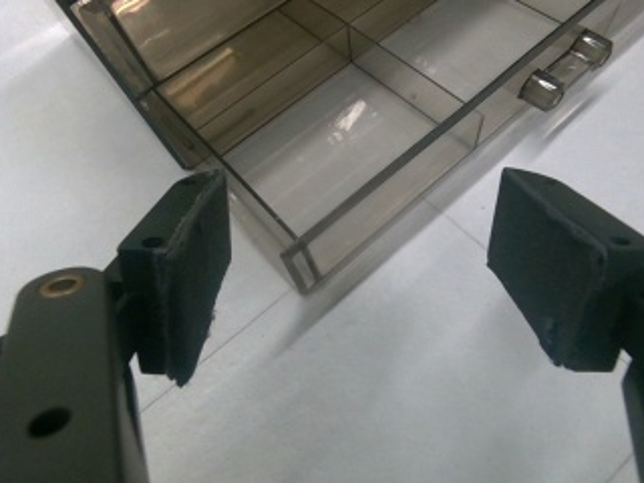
- the spot at pixel (109, 83) camera distance: 207 millimeters
- farthest of the spot at pixel (624, 333) and the spot at pixel (502, 294): The spot at pixel (502, 294)
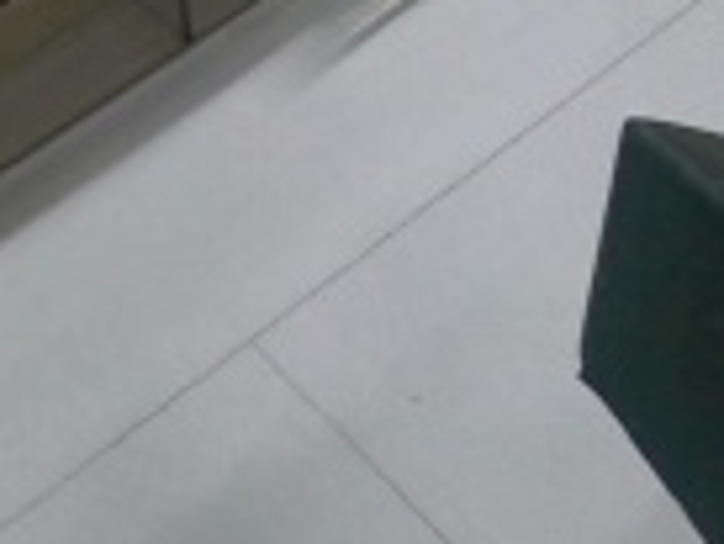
- the spot at pixel (504, 525) camera distance: 147 millimeters
- farthest of the spot at pixel (288, 509) and the spot at pixel (60, 166): The spot at pixel (60, 166)
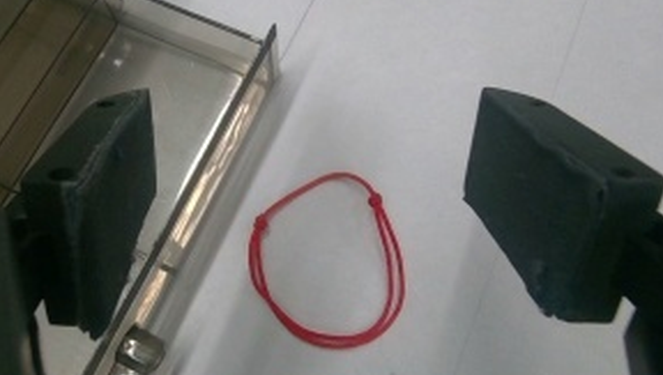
- the spot at pixel (537, 8) camera distance: 188 millimeters
- farthest of the spot at pixel (120, 348) and the spot at pixel (256, 332): The spot at pixel (256, 332)
